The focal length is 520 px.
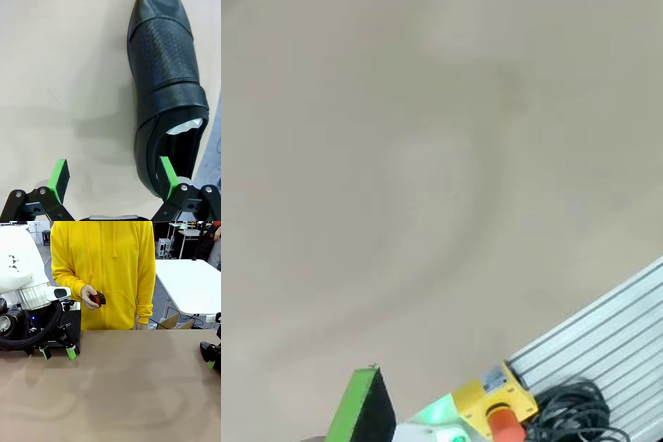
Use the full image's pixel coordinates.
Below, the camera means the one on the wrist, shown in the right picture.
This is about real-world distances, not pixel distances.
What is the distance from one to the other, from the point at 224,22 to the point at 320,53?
0.194 ft

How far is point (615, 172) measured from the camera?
35.1cm

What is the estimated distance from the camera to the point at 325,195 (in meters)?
0.32

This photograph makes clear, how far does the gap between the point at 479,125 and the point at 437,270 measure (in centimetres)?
10.6

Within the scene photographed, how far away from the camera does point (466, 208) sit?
0.34m

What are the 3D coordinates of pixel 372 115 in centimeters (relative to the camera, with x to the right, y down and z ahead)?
(-4.2, -6.1, 29.8)

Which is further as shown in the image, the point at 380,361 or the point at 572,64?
the point at 380,361

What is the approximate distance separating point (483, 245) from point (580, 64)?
0.14 m

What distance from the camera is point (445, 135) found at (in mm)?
313

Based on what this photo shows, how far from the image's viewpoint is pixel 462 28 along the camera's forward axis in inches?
11.16

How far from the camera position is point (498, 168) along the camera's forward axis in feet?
1.09

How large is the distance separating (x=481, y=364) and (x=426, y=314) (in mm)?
75

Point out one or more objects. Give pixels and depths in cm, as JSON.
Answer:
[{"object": "aluminium rail", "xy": [661, 313], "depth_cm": 63.6}]

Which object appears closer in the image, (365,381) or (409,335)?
(365,381)

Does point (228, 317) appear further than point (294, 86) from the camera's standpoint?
Yes

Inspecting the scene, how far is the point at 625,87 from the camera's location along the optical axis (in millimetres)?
320

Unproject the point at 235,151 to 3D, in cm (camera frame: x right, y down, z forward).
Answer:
(-12.4, -4.1, 29.1)

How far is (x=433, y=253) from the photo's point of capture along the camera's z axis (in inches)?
13.85
